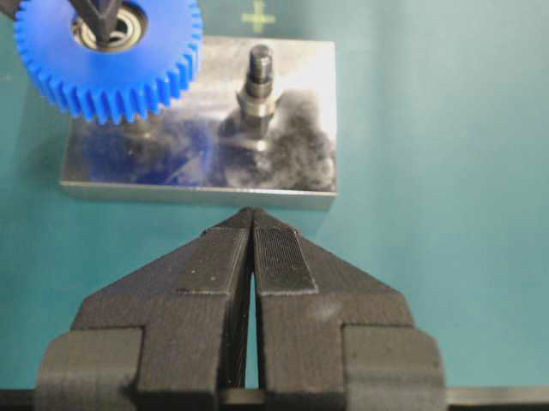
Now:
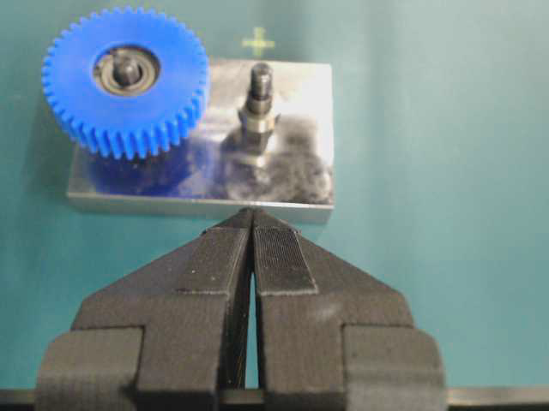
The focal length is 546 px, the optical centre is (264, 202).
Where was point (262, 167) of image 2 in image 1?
[262, 152]
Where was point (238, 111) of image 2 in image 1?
[237, 95]
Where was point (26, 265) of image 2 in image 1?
[20, 255]
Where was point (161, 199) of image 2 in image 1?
[158, 186]
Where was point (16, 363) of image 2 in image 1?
[13, 356]
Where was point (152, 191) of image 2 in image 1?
[148, 178]
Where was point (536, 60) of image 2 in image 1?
out of view
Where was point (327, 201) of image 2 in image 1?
[330, 188]
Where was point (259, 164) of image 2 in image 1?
[259, 149]
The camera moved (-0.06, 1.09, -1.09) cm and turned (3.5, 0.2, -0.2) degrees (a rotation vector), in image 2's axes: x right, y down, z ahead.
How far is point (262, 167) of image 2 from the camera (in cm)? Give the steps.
Same point in image 1: (262, 152)
Lens distortion: small
With the camera's turn undone = (262, 152) rotated by (-3.5, -0.2, 0.2) degrees = (260, 185)
Parallax in y = 185 - 167 = 18 px
Pixels from centre = 185 - 202 = -17 px
Depth = (focal length * move down - pixels from centre * move ahead) / parallax = (546 * 1.09 - (-17) * (-1.09)) / 18 = (595.14 - 18.53) / 18 = 576.61 / 18 = 32.0 cm
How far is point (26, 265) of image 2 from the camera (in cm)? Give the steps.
Same point in image 1: (20, 255)
Lens distortion: small
With the camera's turn undone = (20, 255) rotated by (-3.5, -0.2, 0.2) degrees = (16, 288)
Parallax in y = 288 - 265 = 23 px
Pixels from centre = 288 - 202 = 86 px
Depth = (focal length * move down - pixels from centre * move ahead) / parallax = (546 * 1.09 - 86 * (-1.09)) / 23 = (595.14 - (-93.74)) / 23 = 688.88 / 23 = 30.0 cm
